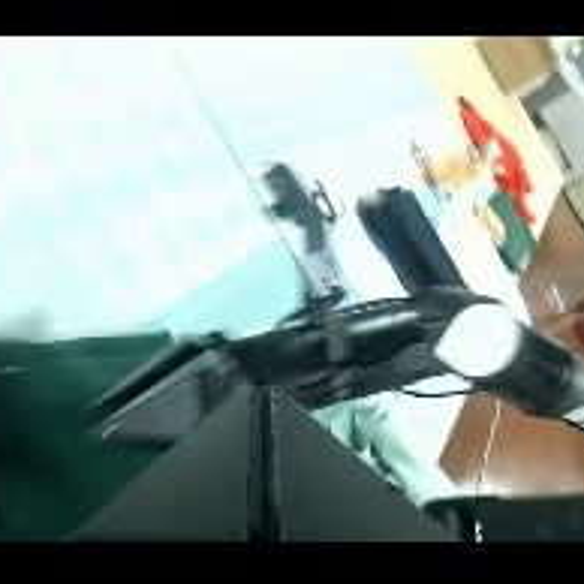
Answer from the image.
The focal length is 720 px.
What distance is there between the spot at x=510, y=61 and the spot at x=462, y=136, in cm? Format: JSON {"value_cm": 85.9}
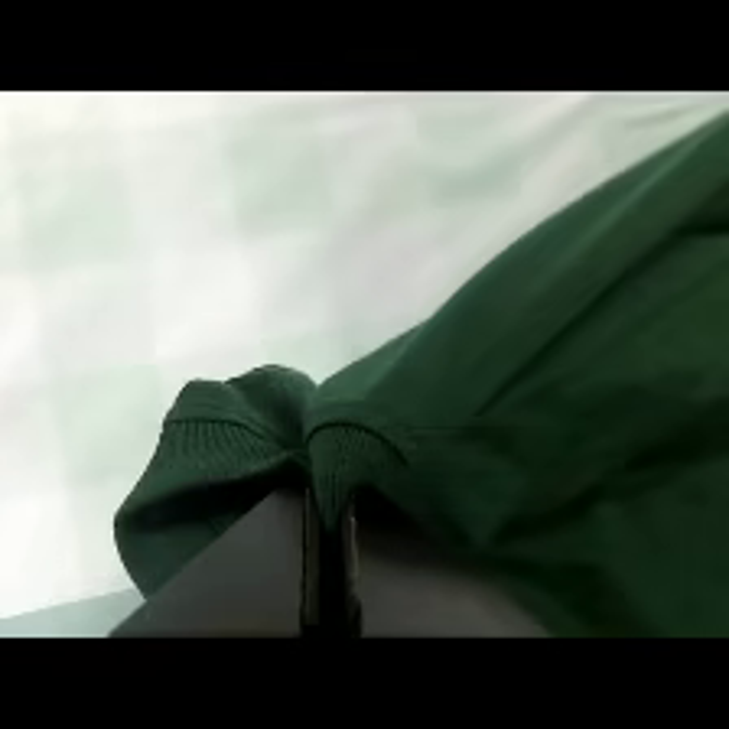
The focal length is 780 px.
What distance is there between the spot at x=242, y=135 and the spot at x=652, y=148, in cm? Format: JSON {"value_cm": 17.2}
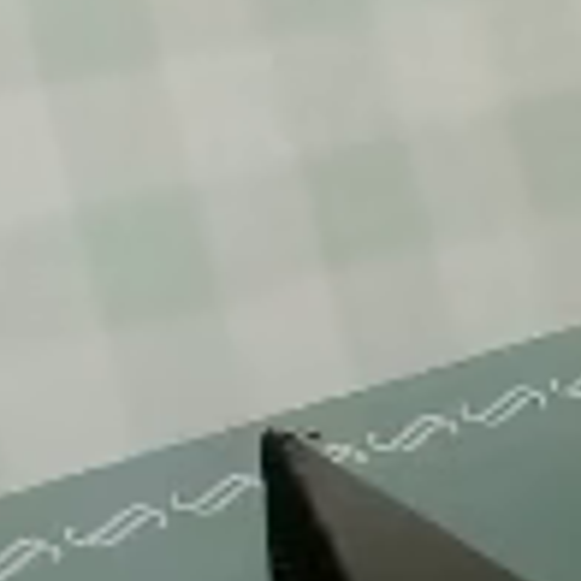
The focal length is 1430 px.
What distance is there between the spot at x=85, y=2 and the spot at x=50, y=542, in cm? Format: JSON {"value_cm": 16.2}
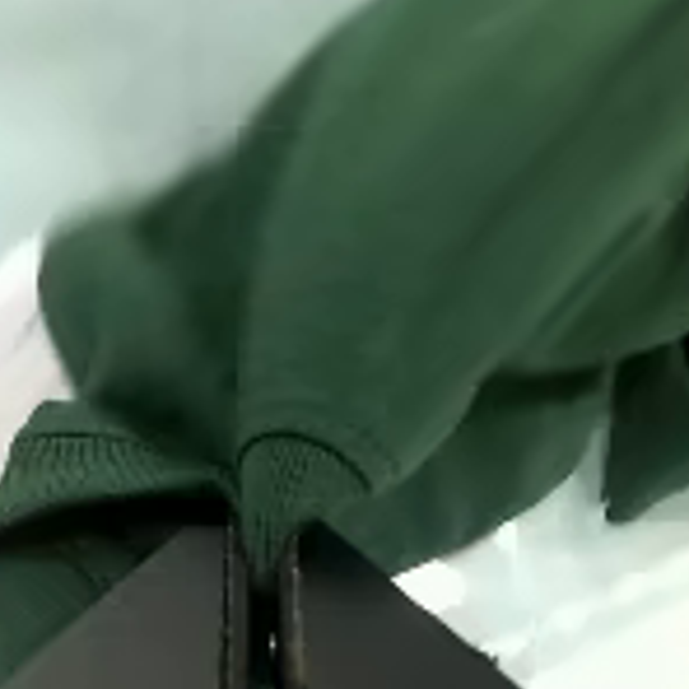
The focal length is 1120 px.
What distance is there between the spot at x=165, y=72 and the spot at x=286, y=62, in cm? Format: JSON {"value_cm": 3.5}
